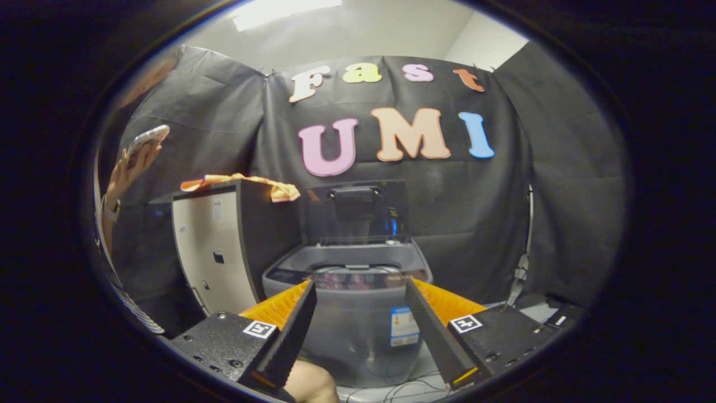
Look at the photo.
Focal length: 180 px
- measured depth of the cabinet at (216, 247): 30.6 cm
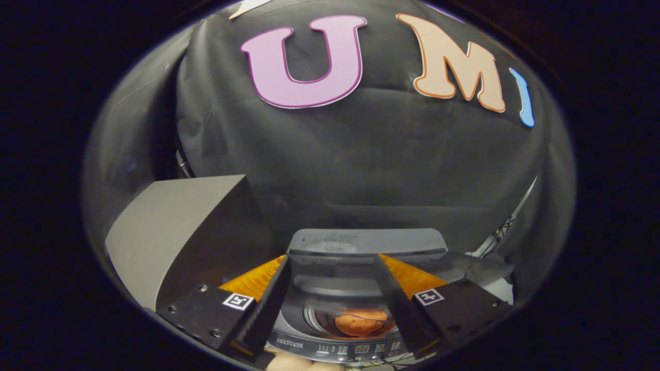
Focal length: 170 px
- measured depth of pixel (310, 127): 35.3 cm
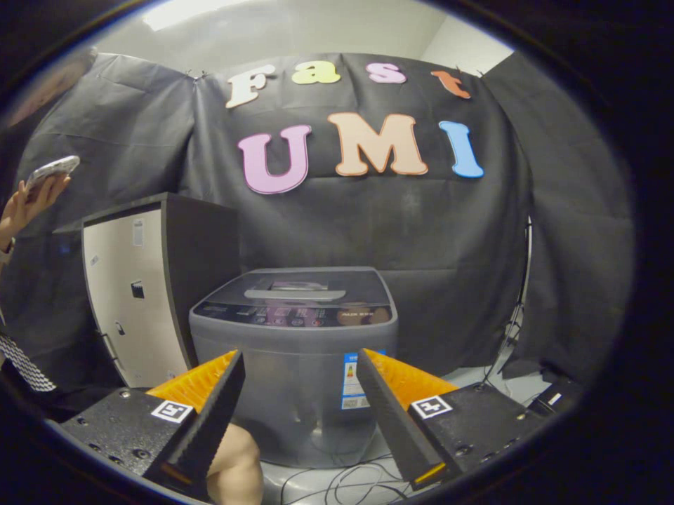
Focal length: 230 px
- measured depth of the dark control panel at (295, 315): 33.4 cm
